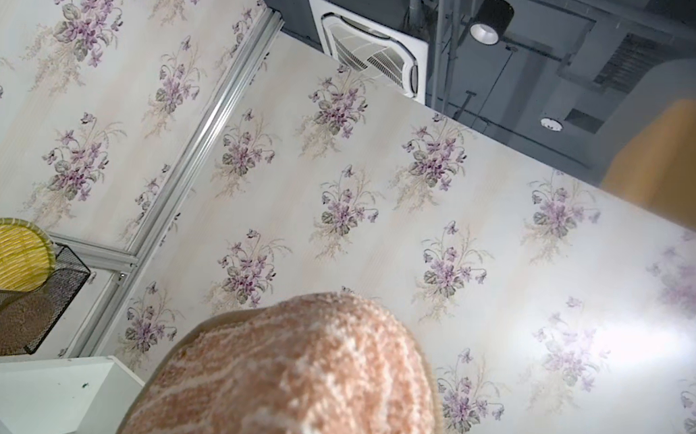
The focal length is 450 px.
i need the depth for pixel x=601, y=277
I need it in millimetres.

approx. 821 mm

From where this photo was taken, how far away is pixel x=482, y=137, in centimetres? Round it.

approx. 89 cm

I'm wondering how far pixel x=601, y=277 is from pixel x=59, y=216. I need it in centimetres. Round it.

approx. 90 cm

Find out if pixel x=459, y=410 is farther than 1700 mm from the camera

no

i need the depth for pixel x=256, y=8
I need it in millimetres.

approx. 892 mm

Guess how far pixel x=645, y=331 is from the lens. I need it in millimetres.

approx. 795 mm

